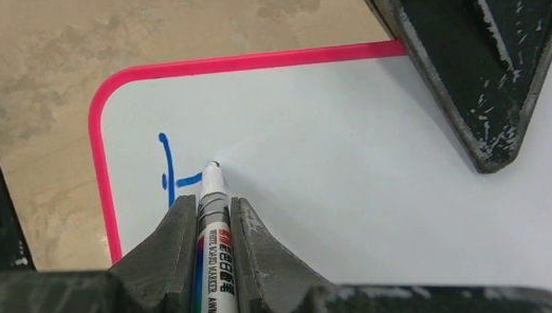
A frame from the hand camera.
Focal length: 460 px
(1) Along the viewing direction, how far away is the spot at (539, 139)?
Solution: Around 16.9 cm.
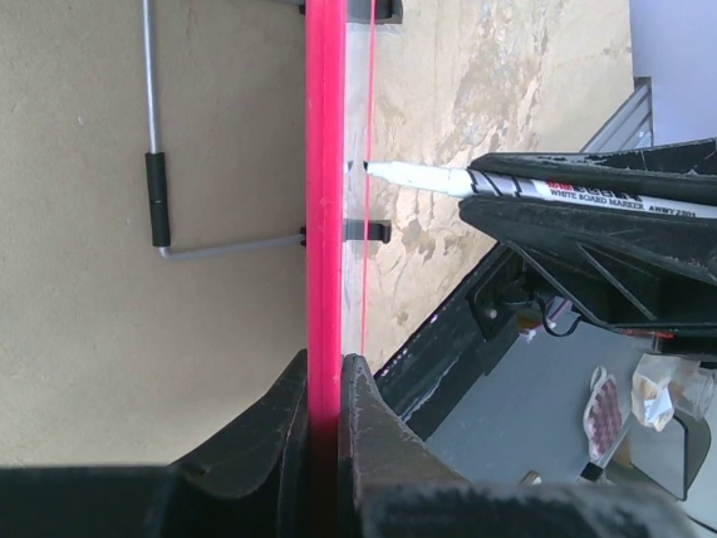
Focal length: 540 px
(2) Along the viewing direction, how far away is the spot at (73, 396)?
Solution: Around 30.1 cm.
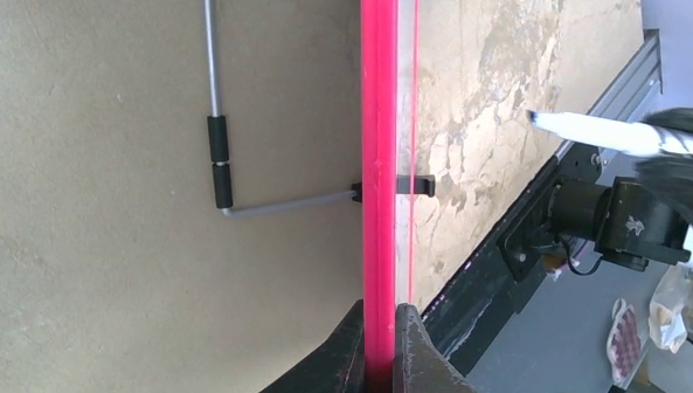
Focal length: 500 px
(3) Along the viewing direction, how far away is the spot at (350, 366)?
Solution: Around 9.3 cm.
